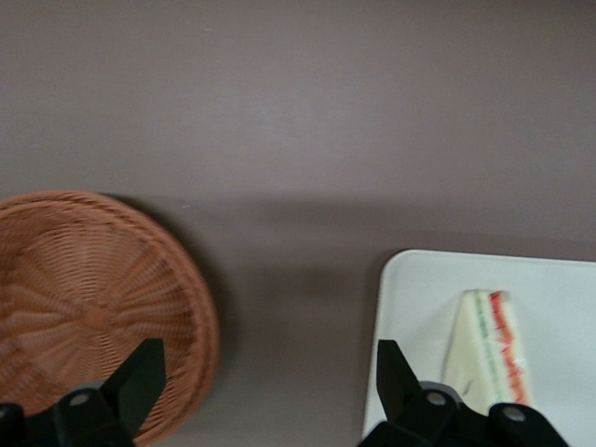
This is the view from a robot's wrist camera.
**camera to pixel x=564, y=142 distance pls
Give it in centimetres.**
37.5 cm

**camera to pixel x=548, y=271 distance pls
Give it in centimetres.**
39.9 cm

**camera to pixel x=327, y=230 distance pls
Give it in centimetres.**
39.8 cm

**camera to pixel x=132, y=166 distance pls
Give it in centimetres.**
39.0 cm

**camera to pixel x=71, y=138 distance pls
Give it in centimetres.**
38.7 cm

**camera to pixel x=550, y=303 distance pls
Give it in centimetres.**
40.5 cm

